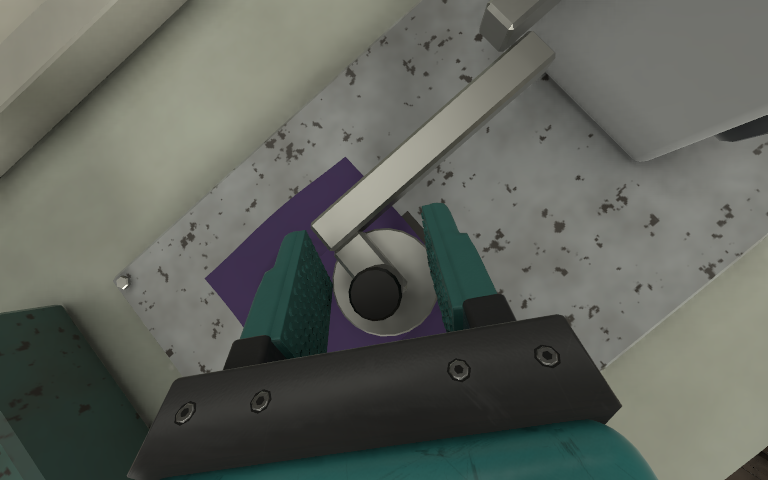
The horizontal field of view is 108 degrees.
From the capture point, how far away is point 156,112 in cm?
28.0

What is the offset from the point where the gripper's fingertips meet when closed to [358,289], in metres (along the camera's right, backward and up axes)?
(-0.005, 0.017, -0.016)

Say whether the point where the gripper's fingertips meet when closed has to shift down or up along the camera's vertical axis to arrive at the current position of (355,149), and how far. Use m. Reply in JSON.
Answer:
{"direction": "up", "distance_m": 0.080}

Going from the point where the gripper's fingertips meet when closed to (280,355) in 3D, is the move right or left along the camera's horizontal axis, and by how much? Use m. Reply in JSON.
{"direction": "left", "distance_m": 0.026}

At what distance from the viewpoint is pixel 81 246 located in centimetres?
28.1

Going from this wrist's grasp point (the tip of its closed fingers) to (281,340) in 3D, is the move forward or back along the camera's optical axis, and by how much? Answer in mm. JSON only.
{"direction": "back", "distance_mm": 49}

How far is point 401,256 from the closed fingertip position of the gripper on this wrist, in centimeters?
3.4

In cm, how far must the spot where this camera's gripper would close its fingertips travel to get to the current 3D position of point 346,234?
2.3

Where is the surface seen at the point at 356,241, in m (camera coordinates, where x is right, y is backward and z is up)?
(-0.014, -0.147, -0.001)

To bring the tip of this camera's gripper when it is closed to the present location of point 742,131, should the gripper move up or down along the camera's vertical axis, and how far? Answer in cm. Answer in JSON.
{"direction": "up", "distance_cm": 6.6}

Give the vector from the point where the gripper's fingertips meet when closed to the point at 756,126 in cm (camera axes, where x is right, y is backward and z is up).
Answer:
(20.8, -2.2, 6.6)

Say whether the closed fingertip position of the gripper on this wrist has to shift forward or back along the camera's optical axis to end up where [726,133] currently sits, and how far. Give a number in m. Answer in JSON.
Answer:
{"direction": "forward", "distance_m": 0.038}

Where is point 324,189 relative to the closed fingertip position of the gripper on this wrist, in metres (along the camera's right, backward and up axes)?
(-0.044, -0.104, 0.046)

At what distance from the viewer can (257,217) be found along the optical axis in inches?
9.45

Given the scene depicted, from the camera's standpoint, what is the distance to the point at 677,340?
0.230m

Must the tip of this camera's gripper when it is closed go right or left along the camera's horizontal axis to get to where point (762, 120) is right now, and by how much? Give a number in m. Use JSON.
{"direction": "right", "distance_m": 0.207}

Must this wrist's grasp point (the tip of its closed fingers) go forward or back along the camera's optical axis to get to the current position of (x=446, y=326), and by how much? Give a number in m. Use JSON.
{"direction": "back", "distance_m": 0.029}

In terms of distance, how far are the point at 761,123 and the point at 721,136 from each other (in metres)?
0.027
